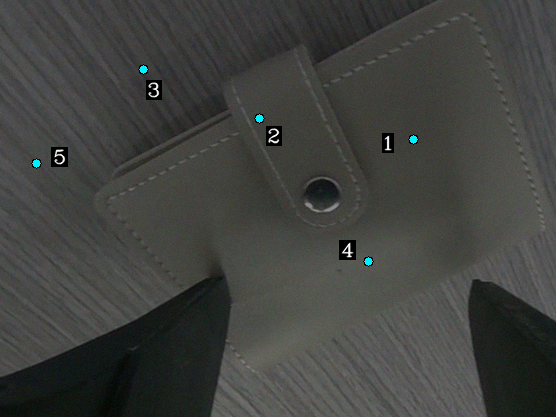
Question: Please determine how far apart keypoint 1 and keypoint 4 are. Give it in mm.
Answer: 36 millimeters

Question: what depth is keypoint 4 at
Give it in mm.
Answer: 142 millimeters

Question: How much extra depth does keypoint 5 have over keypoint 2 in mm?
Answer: 27 millimeters

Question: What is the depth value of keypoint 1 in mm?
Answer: 126 millimeters

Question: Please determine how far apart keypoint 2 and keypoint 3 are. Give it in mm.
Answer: 36 millimeters

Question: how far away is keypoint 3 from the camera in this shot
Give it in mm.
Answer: 137 millimeters

